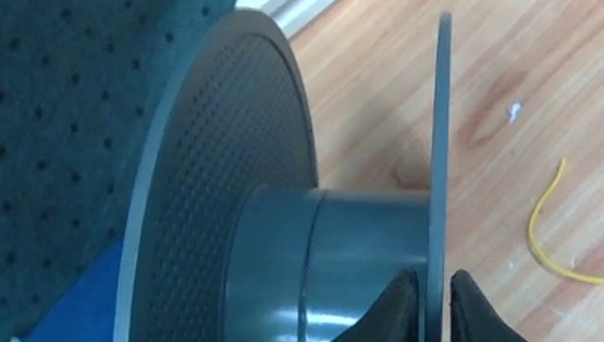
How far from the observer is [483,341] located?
9.5 cm

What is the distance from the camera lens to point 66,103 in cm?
31.0

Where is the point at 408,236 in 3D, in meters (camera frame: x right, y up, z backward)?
(0.028, -0.017, -0.165)

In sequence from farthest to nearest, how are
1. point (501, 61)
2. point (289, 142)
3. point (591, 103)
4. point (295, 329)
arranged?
point (501, 61) > point (591, 103) > point (289, 142) > point (295, 329)

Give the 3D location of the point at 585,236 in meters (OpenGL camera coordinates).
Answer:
(0.140, -0.032, -0.299)

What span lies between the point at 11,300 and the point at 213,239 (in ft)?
0.592

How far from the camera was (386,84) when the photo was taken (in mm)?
362

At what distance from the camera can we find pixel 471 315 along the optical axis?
4.26 inches

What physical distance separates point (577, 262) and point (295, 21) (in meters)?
0.205

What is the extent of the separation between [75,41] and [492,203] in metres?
0.204

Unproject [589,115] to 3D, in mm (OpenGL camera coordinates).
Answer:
(148, 29, -314)

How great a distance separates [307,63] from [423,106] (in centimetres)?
7.6

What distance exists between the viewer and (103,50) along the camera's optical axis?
1.041 feet

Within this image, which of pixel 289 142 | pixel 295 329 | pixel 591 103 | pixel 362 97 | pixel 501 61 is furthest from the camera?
pixel 362 97

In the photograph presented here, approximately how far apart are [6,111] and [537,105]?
9.48 inches

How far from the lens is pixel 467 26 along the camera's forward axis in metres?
0.353

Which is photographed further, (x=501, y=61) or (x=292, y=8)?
(x=292, y=8)

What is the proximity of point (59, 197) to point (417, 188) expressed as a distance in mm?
169

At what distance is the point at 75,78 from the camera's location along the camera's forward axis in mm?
308

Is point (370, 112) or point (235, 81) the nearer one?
point (235, 81)

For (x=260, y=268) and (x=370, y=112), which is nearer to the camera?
(x=260, y=268)

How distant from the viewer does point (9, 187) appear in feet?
0.953

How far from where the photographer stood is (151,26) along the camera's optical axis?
0.341 metres
